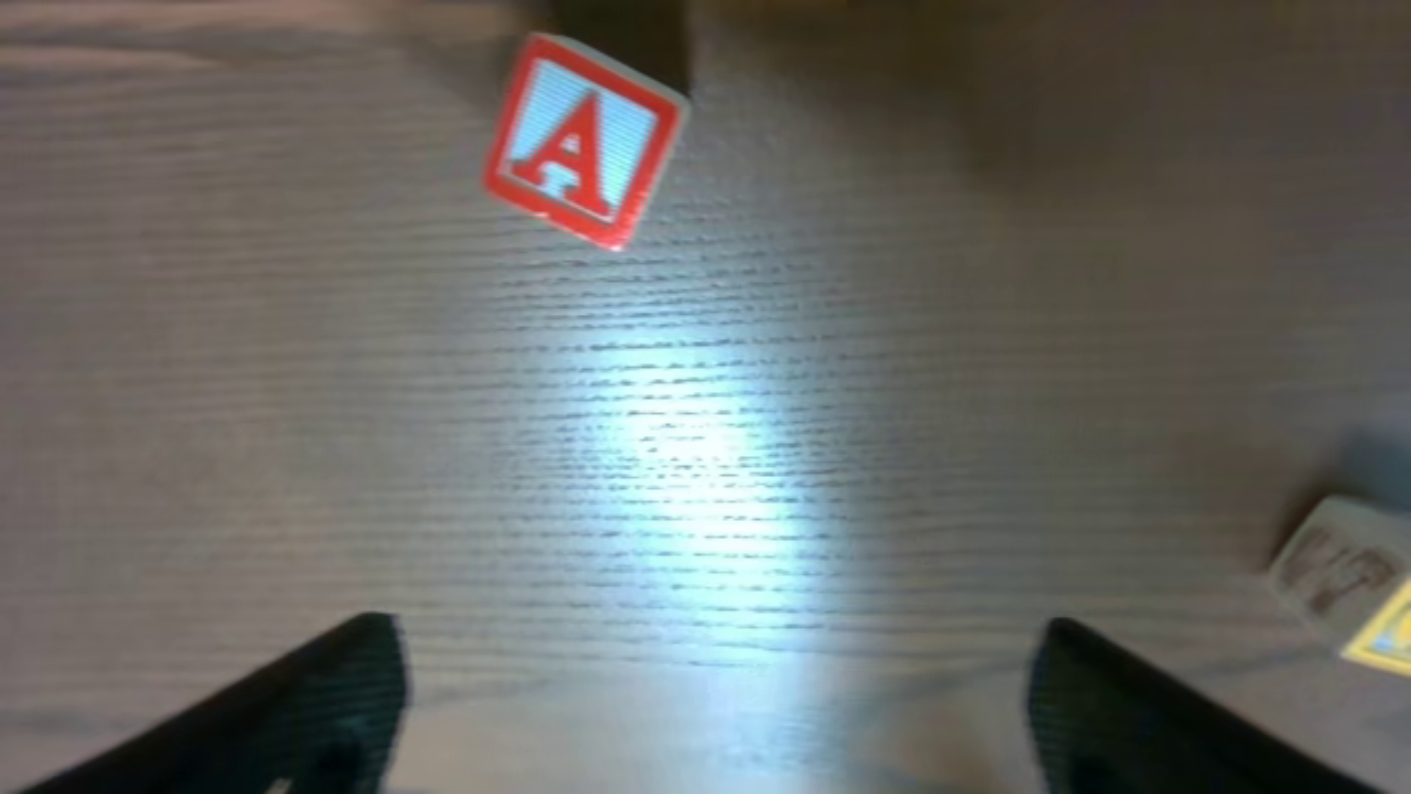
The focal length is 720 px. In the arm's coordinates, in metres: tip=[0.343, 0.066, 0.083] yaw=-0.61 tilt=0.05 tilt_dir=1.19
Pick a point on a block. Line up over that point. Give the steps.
Block: at (1339, 574)
Spot straight below the gripper: (712, 385)
Error right in the picture ≈ 0.161 m
Error up in the picture ≈ -0.042 m
Picture right, in the arm's axes = (cos(yaw), sin(yaw)) = (cos(-0.61), sin(-0.61)) = (0.820, -0.573)
Picture up, in the arm's axes = (-sin(yaw), cos(yaw)) = (0.573, 0.820)
Move = error right * picture right + error up * picture up = 0.161 * (0.820, -0.573) + (-0.042) * (0.573, 0.820) = (0.108, -0.127) m
New position = tip + move = (0.343, 0.066) + (0.108, -0.127) = (0.451, -0.061) m
Length of the move = sqrt(0.108^2 + (-0.127)^2) = 0.167 m
Lined up before moving (within 0.02 m)? 0.167 >= 0.02, so no
